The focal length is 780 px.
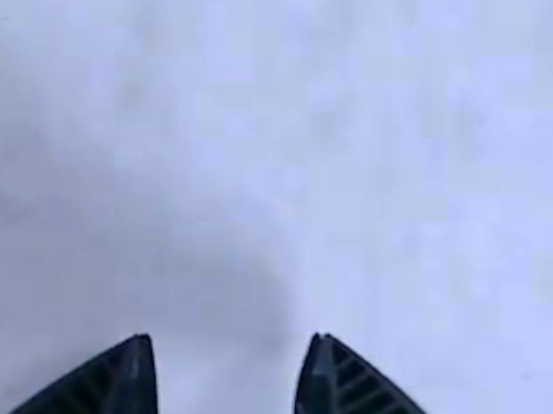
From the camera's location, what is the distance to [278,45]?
0.13 meters

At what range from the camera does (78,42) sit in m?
0.12

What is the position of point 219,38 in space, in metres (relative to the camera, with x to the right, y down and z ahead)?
(-0.009, -0.026, 0.125)

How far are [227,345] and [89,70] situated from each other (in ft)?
0.17

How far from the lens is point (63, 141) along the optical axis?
0.12 metres

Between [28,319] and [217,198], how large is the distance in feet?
0.13

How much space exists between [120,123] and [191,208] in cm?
1.8

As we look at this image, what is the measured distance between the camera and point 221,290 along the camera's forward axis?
133 millimetres

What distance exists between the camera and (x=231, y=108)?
5.01 inches

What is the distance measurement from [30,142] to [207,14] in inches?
1.36

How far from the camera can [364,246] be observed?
137mm

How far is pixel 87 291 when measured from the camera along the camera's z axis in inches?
5.13

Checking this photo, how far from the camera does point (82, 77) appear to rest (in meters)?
0.12

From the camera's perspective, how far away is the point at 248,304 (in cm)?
13.5

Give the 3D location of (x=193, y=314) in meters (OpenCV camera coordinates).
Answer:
(-0.014, 0.019, 0.133)

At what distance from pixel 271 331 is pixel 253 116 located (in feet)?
0.12

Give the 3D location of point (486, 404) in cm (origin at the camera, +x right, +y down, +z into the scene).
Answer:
(3.9, 3.7, 14.7)
